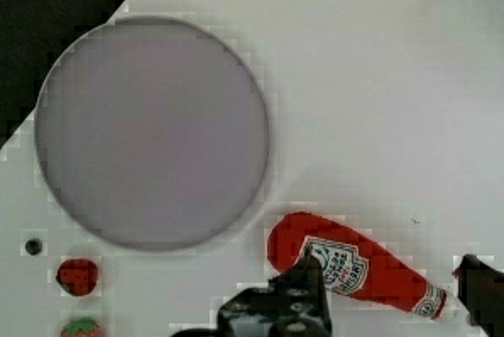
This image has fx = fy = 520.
the grey plate at x=153, y=132 width across = 9.3 inches
measured distance the grey plate at x=153, y=132 to the tabletop at x=450, y=138 = 12.6 inches
